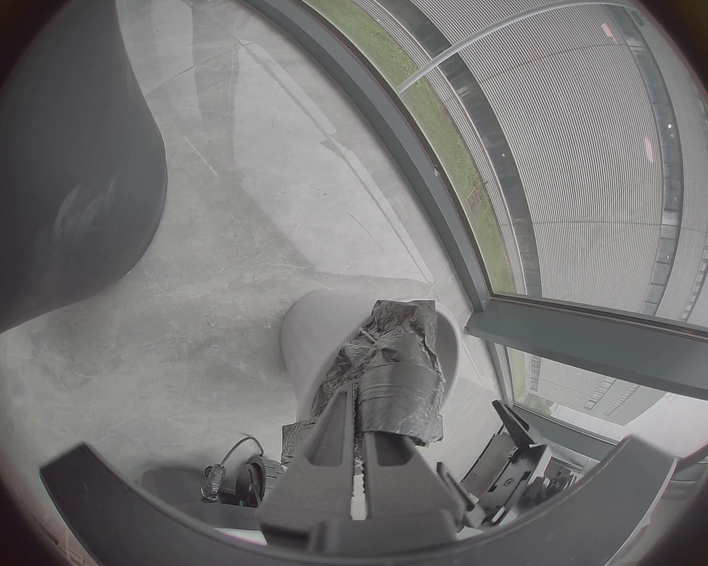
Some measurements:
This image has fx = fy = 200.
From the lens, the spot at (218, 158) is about 26.3 centimetres away.
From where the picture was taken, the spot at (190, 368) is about 27.6 centimetres away.
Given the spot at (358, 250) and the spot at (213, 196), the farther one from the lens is the spot at (358, 250).
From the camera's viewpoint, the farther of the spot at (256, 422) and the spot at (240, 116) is the spot at (256, 422).
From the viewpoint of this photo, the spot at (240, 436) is 32.5 centimetres away.
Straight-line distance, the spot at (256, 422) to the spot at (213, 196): 44.8 centimetres.
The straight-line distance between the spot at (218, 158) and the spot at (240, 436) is 54.9 centimetres.
